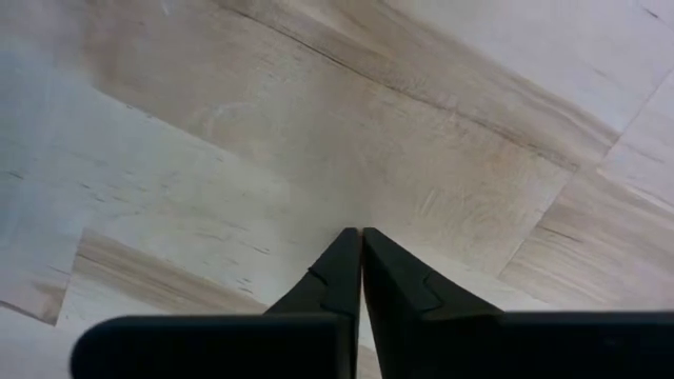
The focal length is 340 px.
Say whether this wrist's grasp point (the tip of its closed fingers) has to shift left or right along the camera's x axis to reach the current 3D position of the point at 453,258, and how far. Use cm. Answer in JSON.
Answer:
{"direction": "right", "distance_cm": 2.8}

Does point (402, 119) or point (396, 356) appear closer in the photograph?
point (396, 356)

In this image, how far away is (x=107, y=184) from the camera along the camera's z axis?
0.347 feet

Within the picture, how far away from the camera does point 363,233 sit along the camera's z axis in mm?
99

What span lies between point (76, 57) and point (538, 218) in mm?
144

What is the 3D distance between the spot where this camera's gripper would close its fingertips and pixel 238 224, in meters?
0.042

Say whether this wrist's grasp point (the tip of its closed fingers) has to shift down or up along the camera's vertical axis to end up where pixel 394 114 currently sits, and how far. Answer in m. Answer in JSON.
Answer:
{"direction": "up", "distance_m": 0.039}

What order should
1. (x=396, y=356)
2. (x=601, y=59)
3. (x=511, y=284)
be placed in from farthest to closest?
(x=511, y=284)
(x=601, y=59)
(x=396, y=356)

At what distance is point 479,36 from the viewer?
91 mm

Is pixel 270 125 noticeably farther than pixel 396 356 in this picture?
Yes

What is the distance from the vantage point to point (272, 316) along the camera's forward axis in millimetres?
36

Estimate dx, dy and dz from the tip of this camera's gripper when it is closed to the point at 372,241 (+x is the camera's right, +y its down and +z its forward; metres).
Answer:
(0.000, -0.004, -0.015)

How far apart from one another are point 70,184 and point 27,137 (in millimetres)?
17

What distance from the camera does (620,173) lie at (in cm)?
10.1

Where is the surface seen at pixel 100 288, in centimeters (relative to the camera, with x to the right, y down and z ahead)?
(-8.1, 3.5, 11.7)

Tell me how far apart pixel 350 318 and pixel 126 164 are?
0.282 feet

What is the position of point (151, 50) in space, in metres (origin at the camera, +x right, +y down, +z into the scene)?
(-0.051, -0.038, 0.094)

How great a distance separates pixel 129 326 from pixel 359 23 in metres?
0.086

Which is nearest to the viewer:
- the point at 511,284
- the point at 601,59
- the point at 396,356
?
the point at 396,356

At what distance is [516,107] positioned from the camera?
9.7 centimetres

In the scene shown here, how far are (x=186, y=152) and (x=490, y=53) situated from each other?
0.091 m

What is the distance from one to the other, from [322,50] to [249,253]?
0.219ft

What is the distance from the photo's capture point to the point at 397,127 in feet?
0.325

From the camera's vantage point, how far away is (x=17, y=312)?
4.74 inches

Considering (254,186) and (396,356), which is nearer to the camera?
(396,356)

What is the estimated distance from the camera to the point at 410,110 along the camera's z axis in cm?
9.8

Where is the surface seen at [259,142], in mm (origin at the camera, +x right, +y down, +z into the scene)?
(-22, -13, 101)
